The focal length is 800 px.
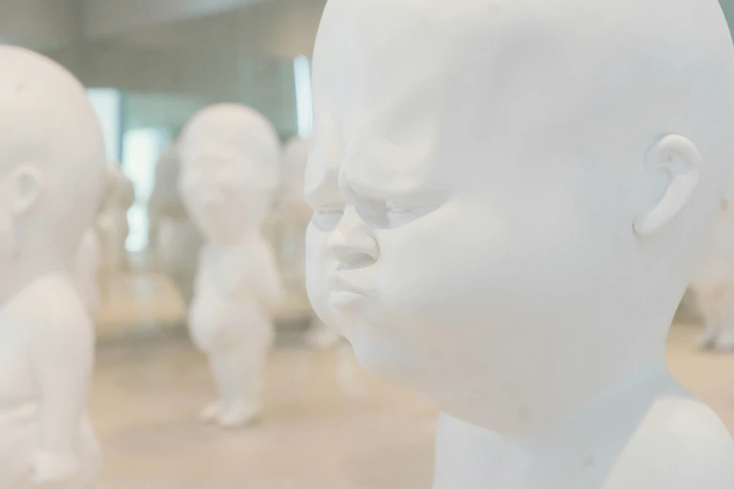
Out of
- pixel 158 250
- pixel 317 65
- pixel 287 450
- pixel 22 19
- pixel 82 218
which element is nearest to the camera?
pixel 317 65

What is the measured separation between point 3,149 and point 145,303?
9.28 ft

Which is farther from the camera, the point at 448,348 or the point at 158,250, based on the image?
the point at 158,250

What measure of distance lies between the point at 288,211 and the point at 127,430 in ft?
4.89

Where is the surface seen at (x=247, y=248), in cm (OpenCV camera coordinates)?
(-38, 1, 255)

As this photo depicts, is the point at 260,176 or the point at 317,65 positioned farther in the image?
the point at 260,176

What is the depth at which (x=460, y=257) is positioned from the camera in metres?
0.79

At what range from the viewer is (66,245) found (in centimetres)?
148

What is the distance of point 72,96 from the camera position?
149cm

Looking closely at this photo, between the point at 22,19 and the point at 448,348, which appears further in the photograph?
the point at 22,19

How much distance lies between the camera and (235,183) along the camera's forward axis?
2449mm

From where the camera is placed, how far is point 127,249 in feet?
12.5

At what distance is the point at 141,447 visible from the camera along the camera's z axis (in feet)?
7.88

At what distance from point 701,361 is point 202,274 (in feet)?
5.68

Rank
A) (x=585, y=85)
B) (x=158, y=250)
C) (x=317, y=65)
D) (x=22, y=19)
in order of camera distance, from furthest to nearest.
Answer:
(x=158, y=250) > (x=22, y=19) > (x=317, y=65) > (x=585, y=85)

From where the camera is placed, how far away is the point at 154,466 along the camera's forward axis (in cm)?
223

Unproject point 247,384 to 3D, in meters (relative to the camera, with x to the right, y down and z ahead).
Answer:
(-0.39, 0.45, 2.59)

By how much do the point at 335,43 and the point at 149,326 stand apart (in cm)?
340

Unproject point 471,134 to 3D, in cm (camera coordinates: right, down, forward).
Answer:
(10, -11, 80)

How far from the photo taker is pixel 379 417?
2.59m

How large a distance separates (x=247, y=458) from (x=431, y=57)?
5.61 feet

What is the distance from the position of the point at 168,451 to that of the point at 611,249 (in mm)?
1856

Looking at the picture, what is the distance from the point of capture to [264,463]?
2.21 metres
